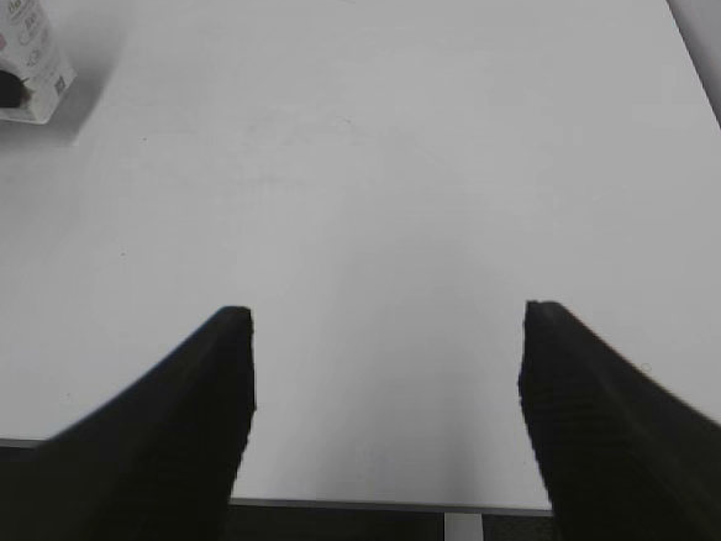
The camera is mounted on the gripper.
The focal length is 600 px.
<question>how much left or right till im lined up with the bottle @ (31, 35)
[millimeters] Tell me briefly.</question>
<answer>Best guess: 229 mm left.</answer>
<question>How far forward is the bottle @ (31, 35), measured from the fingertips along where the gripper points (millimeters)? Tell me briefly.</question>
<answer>319 mm in the pointing direction.</answer>
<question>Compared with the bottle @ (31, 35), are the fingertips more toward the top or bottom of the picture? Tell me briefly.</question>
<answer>The fingertips are closer to the bottom edge than the bottle @ (31, 35).</answer>
